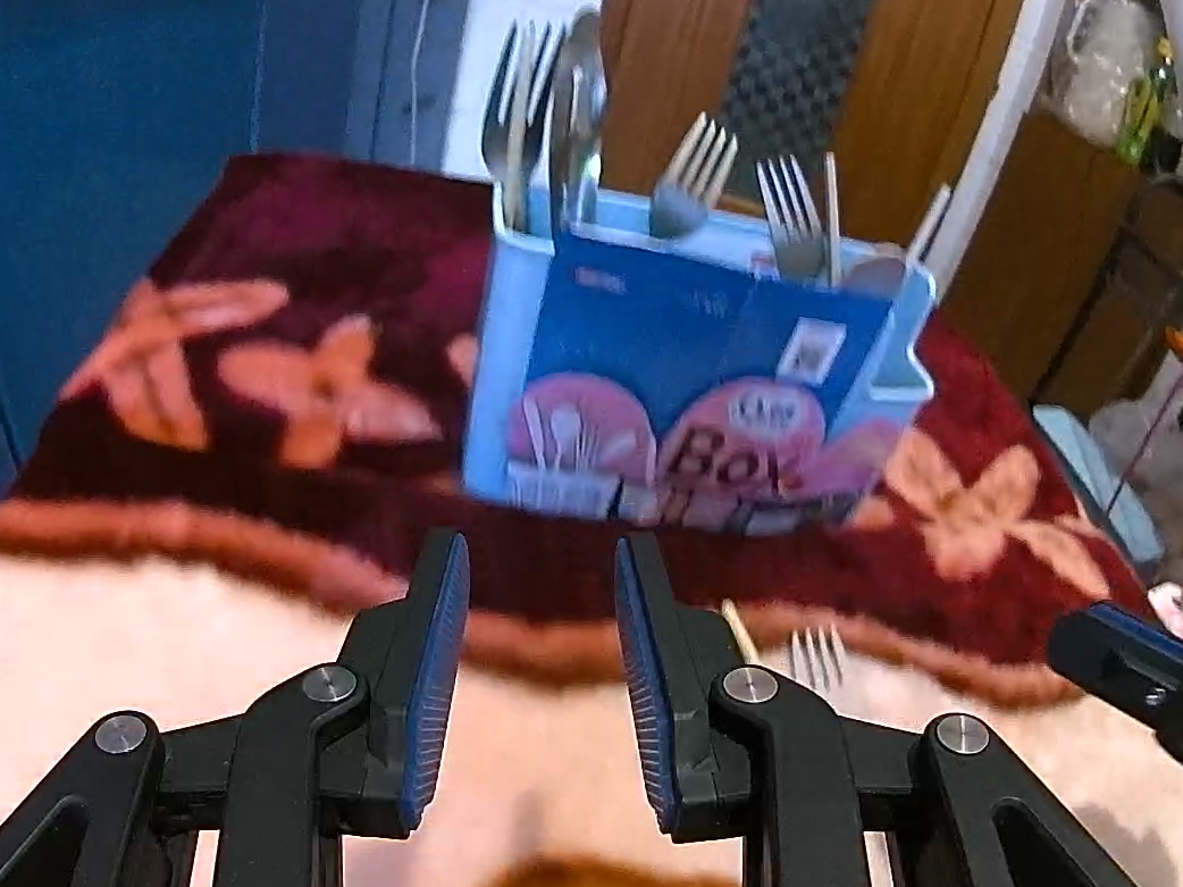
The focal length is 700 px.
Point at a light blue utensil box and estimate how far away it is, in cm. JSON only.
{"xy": [648, 383], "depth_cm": 23.7}
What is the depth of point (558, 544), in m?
0.26
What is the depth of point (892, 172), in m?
1.38
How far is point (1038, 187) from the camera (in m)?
1.02
